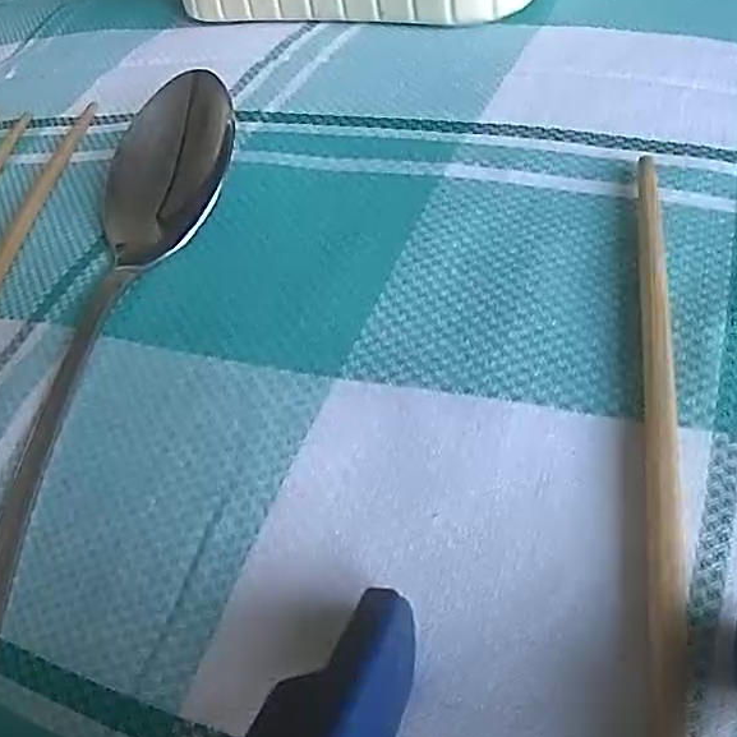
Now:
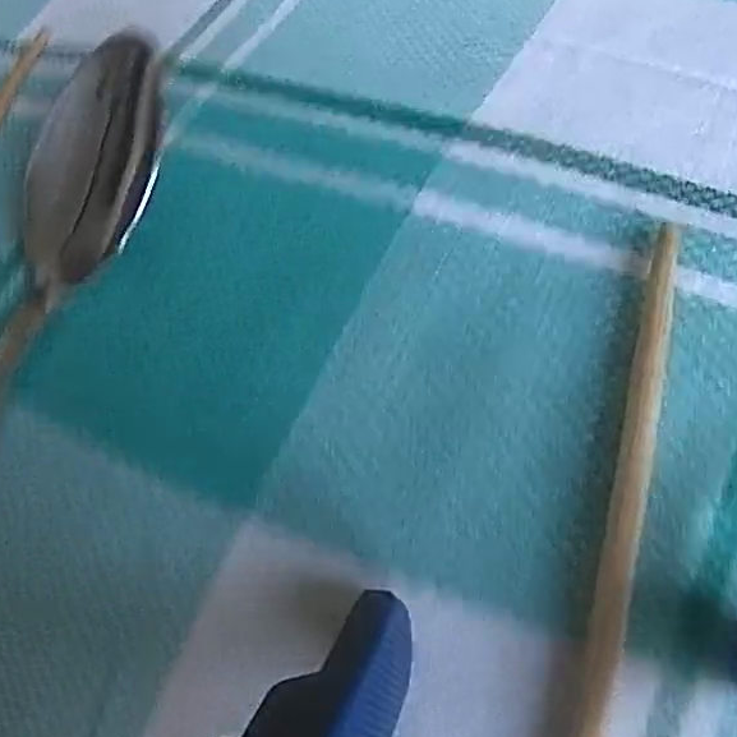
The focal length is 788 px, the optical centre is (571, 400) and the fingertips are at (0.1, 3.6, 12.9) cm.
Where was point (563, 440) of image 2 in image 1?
[596, 295]
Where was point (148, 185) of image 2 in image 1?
[223, 172]
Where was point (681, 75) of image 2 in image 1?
[633, 80]
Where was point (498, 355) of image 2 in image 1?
[533, 251]
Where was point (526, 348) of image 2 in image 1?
[553, 244]
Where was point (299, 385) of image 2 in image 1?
[370, 290]
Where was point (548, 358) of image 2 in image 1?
[572, 248]
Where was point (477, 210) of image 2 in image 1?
[495, 170]
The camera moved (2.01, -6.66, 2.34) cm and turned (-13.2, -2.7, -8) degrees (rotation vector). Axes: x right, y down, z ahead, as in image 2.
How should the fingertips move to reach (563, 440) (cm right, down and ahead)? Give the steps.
In image 1: (596, 295)
Lens distortion: small
Without the rotation = (596, 295) rotated by (13.2, 2.7, 8) degrees = (664, 108)
Shift in y = 108 − 440 = -332 px
Pixels from centre = 108 − 400 = -292 px
Depth = (focal length × move down − pixels from centre × move ahead) / shift = (788 × (-6.66) − (-292) × 2.34) / (-332) = (-5248.08 − (-683.28)) / (-332) = -4564.8 / (-332) = 13.7 cm
Right of the camera = (x − centre x) × depth / focal length = (563 − 571) × 13.7 / 788 = -0.1 cm
Down from the camera = (y − centre y) × depth / focal length = (440 − 400) × 13.7 / 788 = 0.7 cm
From the fingertips = (right, down, depth) − fingertips = (-0.1, 0.7, 13.7) − (0.1, 3.6, 12.9) = (-0.2, -2.9, 0.8) cm
Is that point where the fingertips would close? no
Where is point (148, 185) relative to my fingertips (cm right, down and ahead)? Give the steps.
In image 1: (223, 172)
Lens distortion: noticeable, but triangulation still works here
Without the rotation = (223, 172) rotated by (13.2, 2.7, 8) degrees = (283, -86)
Shift in y = -86 − 185 = -271 px
Pixels from centre = -86 − 400 = -486 px
Depth = (focal length × move down − pixels from centre × move ahead) / shift = (788 × (-6.66) − (-486) × 2.34) / (-271) = (-5248.08 − (-1137.24)) / (-271) = -4110.84 / (-271) = 15.2 cm
Right of the camera ≈ -9.4 cm
Down from the camera ≈ -4.8 cm
From the fingertips = (right, down, depth) − fingertips = (-9.4, -4.8, 15.2) − (0.1, 3.6, 12.9) = (-9.5, -8.4, 2.3) cm
Is that point where the fingertips would close? no
